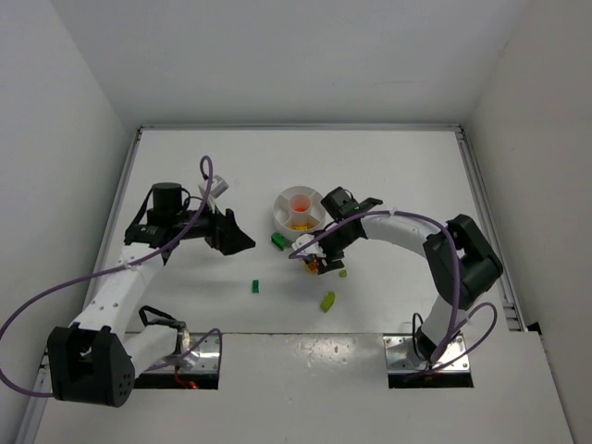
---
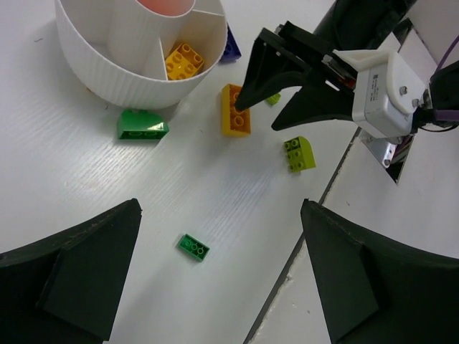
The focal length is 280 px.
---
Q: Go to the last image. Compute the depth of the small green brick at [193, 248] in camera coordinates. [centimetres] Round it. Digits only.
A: 31
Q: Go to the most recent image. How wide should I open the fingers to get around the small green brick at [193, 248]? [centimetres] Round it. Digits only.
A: 2
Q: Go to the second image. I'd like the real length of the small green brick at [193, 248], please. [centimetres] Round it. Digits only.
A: 4
